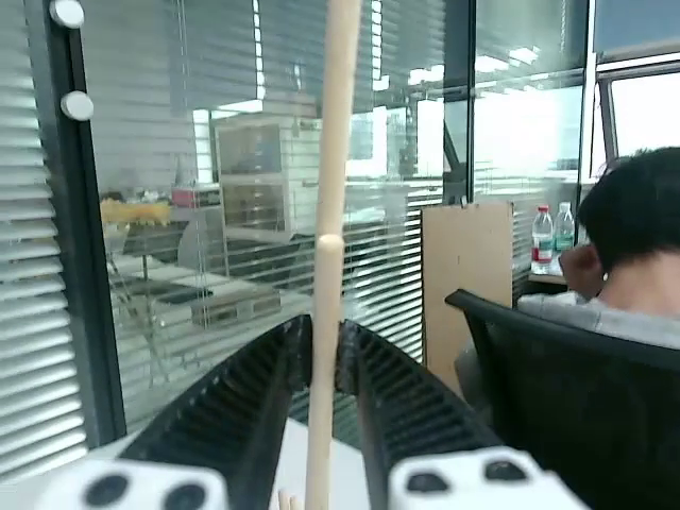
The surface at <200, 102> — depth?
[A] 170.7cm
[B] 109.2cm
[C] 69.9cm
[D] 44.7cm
C
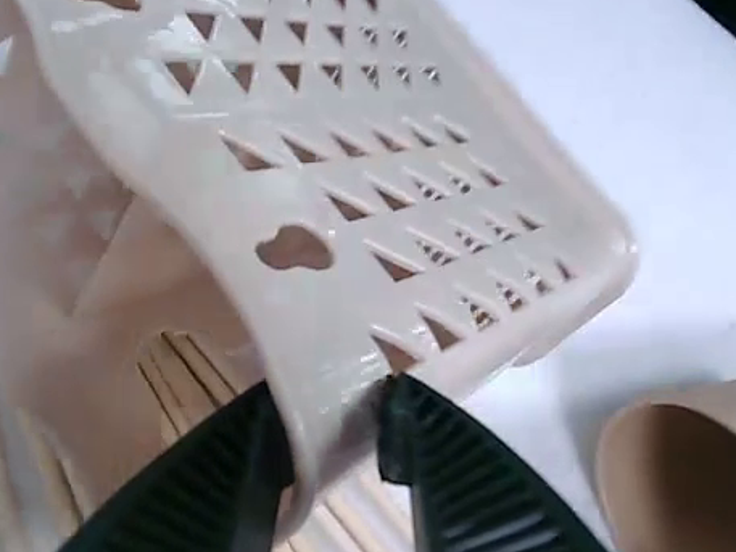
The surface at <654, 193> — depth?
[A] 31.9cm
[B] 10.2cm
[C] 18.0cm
A
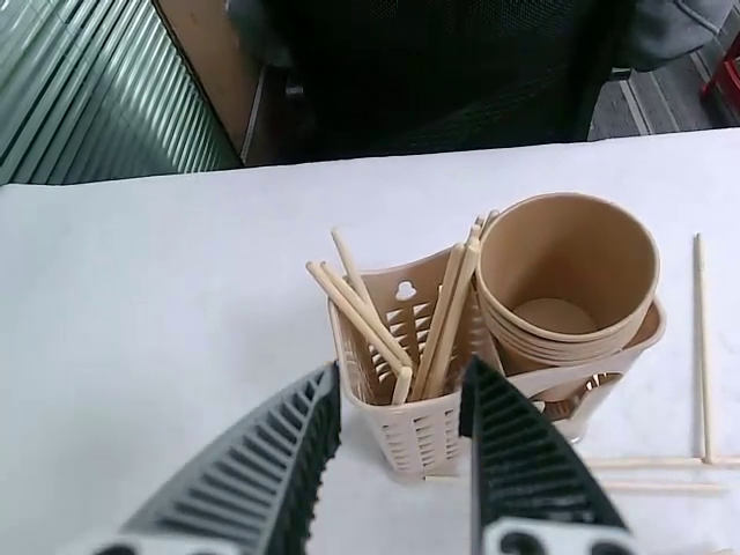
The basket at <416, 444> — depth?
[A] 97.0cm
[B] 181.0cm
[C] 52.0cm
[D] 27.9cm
D
